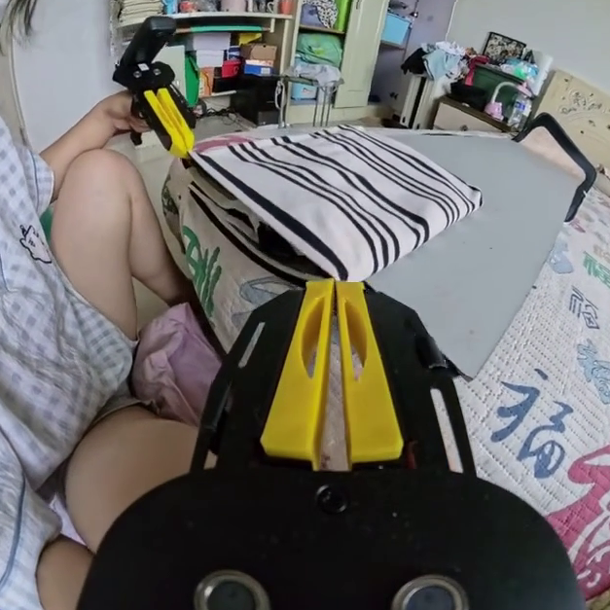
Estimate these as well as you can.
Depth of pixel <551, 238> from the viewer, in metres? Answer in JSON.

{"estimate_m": 0.380}

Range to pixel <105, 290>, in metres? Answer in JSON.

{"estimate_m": 0.413}

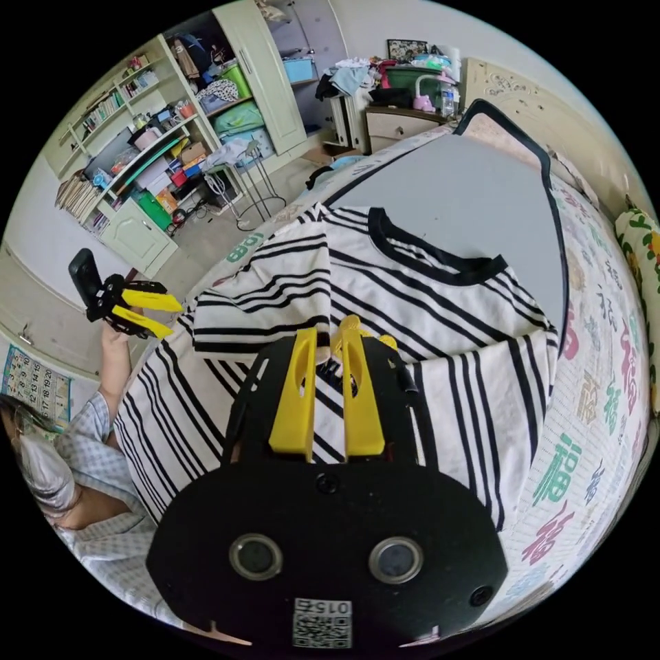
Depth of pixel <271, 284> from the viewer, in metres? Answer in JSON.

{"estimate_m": 0.262}

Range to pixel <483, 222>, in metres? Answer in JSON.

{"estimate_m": 0.262}

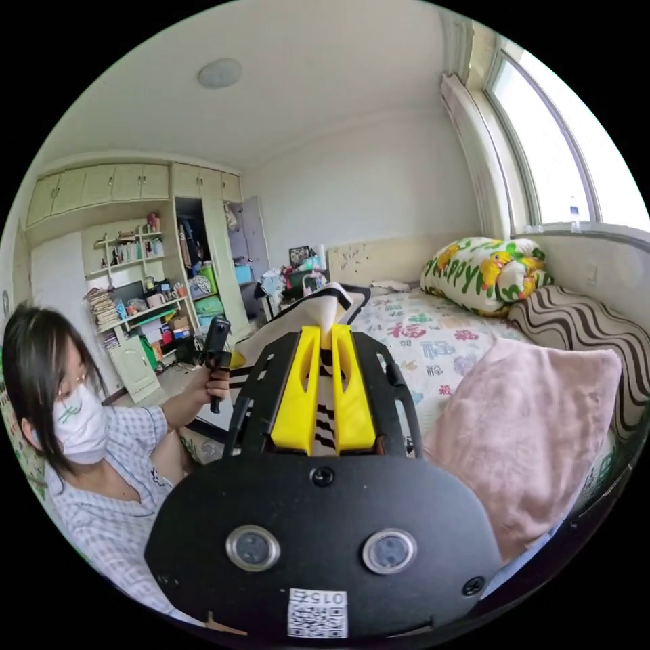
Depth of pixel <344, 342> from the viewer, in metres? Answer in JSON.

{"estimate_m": 0.103}

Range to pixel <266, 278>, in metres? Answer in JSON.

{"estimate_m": 2.463}

